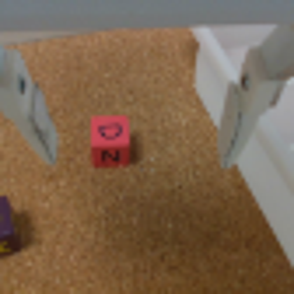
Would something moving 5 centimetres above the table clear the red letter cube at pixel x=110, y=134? yes
